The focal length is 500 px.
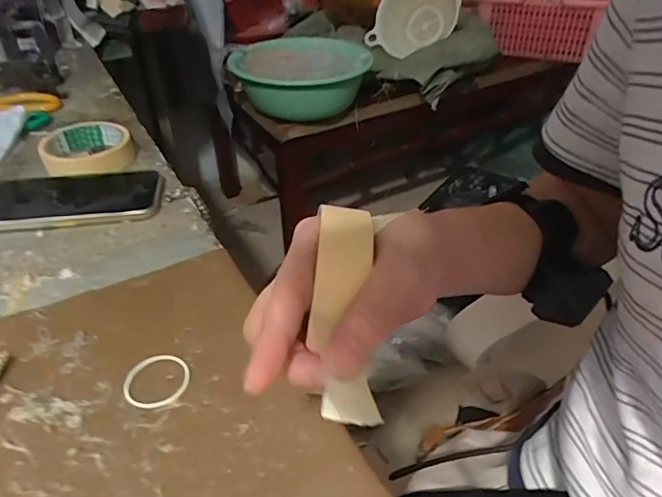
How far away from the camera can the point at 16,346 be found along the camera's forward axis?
1.134ft

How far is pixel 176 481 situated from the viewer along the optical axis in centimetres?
27.5

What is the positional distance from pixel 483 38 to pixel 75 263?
1175 mm

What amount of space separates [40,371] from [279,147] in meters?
0.853

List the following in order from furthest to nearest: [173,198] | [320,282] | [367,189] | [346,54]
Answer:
[367,189] → [346,54] → [173,198] → [320,282]

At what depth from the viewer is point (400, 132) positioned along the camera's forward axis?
1296 millimetres

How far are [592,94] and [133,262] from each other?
14.16 inches

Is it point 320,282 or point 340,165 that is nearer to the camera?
point 320,282

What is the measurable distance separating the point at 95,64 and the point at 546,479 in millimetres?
882

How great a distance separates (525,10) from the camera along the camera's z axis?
4.290ft

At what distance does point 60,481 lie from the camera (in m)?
0.274

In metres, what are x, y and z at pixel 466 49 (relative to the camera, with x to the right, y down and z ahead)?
(0.330, -0.487, 1.218)

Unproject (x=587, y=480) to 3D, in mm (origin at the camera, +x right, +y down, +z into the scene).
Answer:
(158, 143, 308)

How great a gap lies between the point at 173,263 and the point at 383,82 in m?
0.922

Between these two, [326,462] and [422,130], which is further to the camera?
[422,130]

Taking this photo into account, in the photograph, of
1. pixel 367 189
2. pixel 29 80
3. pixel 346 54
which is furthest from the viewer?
pixel 367 189

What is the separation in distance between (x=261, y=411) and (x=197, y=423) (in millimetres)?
38

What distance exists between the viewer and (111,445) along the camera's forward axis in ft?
0.956

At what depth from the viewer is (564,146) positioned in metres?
0.338

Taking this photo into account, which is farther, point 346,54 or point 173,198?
point 346,54

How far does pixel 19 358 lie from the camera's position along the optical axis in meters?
0.340

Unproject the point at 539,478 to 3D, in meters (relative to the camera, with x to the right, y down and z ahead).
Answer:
(0.151, 0.166, 0.360)

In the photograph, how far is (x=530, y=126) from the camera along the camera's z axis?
1933mm
